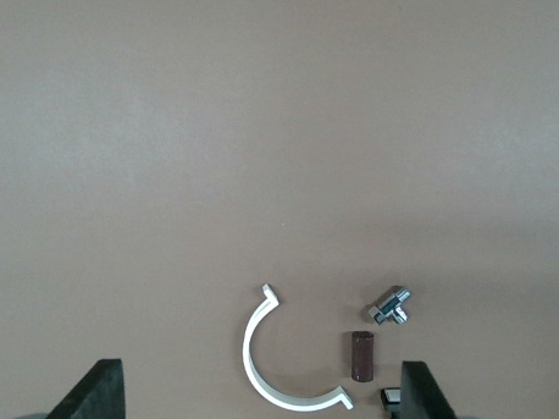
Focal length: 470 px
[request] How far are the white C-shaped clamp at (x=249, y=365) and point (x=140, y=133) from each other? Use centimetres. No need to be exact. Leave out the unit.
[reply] 34
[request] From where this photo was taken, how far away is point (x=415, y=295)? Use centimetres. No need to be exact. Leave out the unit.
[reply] 64
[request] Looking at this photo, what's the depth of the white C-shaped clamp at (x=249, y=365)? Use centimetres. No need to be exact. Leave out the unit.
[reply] 63
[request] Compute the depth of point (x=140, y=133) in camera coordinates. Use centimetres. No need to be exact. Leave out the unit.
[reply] 61
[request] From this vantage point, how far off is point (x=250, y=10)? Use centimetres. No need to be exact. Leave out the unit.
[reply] 60
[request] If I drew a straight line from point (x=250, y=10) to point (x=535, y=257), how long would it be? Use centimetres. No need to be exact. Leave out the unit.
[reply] 50
